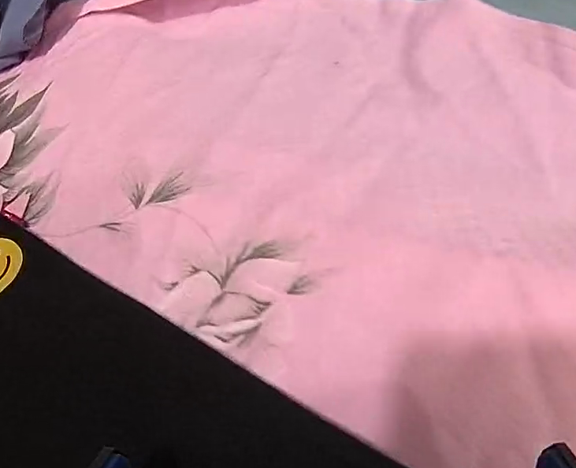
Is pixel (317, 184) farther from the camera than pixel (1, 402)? Yes
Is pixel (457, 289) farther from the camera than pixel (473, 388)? Yes
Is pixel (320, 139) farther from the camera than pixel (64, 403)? Yes
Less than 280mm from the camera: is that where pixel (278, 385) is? Yes
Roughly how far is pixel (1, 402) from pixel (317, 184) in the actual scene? Approximately 152mm
